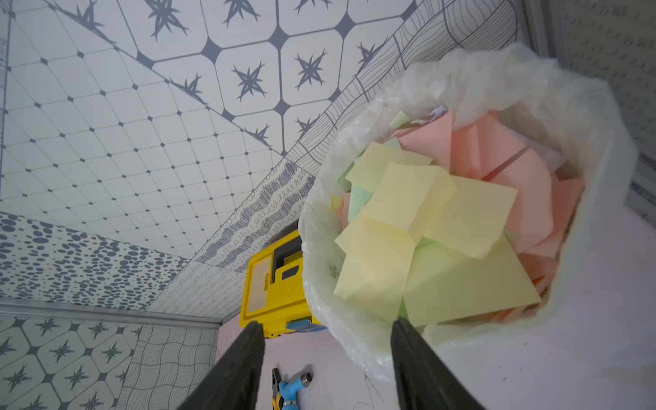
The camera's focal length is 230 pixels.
Point column 186, row 127 has a depth from the camera of 36.5cm.
Point column 403, row 238 has a depth from the camera of 18.1cm.
Point column 60, row 243 has a depth from the camera of 50.8cm.
Point column 328, row 168 has a depth from the camera of 27.1cm.
Point column 128, row 101 has a depth from the camera of 32.6cm.
Point column 135, row 205 has a depth from the camera of 46.4cm.
Going straight from point column 60, row 243 to point column 135, row 205 covers 22.1cm.
Point column 149, row 195 sits 45.0cm from the camera.
